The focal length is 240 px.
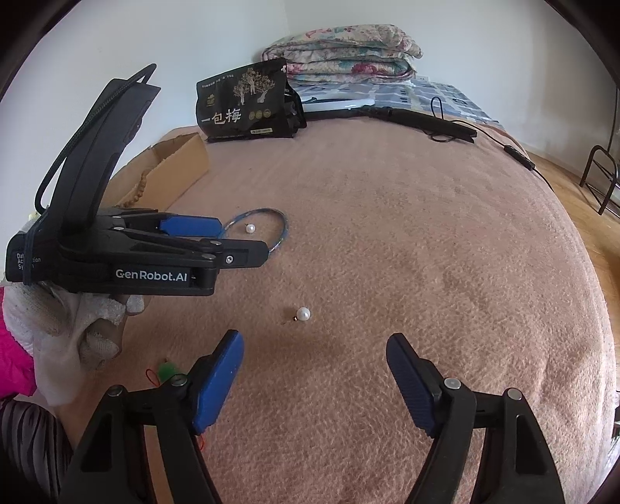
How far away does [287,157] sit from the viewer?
0.31 metres

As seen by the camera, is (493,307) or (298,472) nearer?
(298,472)

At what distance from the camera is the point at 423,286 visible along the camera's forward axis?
0.512ft

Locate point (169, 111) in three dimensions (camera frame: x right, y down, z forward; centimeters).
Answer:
(-47.9, -53.9, 57.2)

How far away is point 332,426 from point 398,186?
0.751ft

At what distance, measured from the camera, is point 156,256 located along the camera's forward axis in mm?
90

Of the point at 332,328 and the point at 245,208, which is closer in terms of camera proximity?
the point at 332,328

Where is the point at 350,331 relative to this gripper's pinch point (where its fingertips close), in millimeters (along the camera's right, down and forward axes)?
(24, 2, 17)

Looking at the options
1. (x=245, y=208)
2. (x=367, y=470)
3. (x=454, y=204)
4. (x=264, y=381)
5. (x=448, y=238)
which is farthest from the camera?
(x=245, y=208)

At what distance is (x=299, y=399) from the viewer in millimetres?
123

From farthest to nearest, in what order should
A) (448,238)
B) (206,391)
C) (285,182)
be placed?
(285,182) > (448,238) > (206,391)

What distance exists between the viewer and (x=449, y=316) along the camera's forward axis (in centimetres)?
13.9

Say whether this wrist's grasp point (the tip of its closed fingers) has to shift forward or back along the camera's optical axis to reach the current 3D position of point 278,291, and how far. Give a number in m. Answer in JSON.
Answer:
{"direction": "forward", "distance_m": 0.043}

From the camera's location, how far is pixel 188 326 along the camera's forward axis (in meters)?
0.16

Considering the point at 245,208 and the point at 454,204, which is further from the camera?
the point at 245,208

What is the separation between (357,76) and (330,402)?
3.943ft

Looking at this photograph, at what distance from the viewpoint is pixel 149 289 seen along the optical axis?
0.09 m

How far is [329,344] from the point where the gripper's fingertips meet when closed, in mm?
19

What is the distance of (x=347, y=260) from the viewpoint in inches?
7.10

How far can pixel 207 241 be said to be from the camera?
0.13 m

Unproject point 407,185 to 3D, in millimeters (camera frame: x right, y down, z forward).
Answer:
(104, -90, 232)

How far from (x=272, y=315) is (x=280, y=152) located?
0.876ft

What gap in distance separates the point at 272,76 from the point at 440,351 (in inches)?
17.69

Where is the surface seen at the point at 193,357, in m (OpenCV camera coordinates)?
(-0.083, 0.062, 0.147)

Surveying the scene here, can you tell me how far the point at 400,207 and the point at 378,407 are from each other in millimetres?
173

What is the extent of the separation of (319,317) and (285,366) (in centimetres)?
3.9

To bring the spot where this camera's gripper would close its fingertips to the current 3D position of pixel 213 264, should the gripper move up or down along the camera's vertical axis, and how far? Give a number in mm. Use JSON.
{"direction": "up", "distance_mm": 39}
